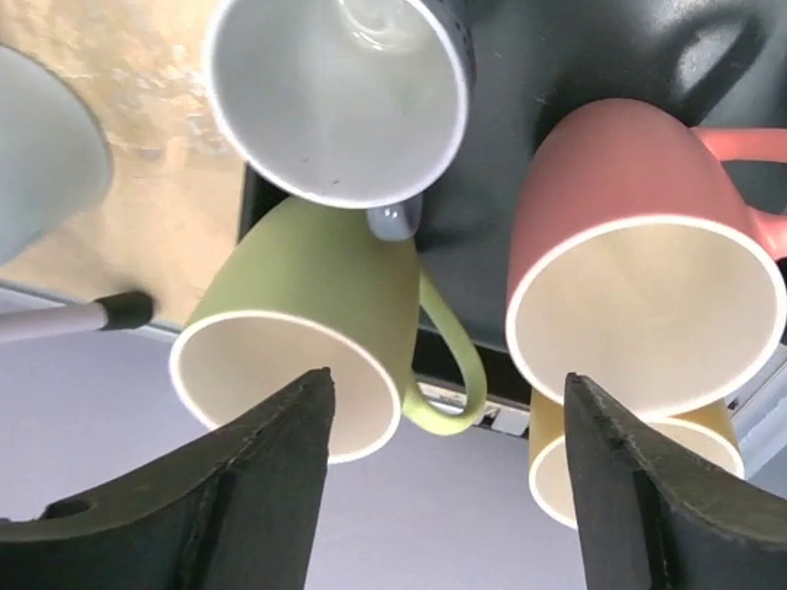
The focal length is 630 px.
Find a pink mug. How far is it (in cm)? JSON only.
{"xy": [645, 283], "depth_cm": 23.0}
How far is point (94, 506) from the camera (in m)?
0.07
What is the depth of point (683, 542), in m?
0.07
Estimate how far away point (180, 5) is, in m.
0.23
